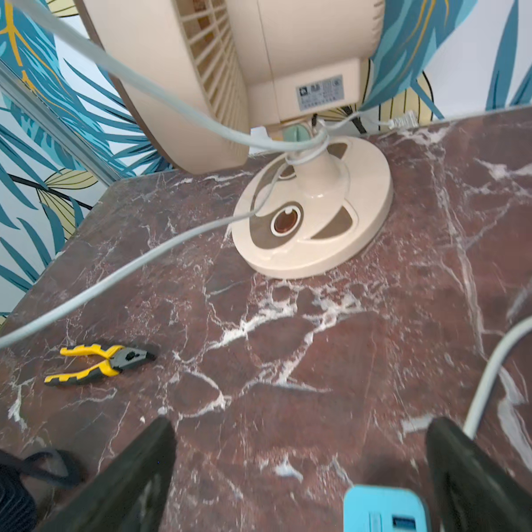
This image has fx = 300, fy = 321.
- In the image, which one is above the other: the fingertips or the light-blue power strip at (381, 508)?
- The fingertips appear above the light-blue power strip at (381, 508) in the image.
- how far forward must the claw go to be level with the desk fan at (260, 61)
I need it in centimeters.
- Looking down the gripper's axis, the fingertips are behind the desk fan at (260, 61) by 21.0 cm.
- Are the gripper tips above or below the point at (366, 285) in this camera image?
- In the camera image, the gripper tips are below the point at (366, 285).
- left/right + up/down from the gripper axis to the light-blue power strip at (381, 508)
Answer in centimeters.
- In the tool frame, pointing the fingers straight at the light-blue power strip at (381, 508) calls for a shift of 5.0 cm to the right and 11.8 cm down.
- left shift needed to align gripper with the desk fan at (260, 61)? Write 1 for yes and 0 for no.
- 1
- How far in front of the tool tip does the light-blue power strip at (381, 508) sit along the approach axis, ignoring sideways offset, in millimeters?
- The light-blue power strip at (381, 508) lies ahead of the gripper tips, along the gripper axis, by 37 mm.
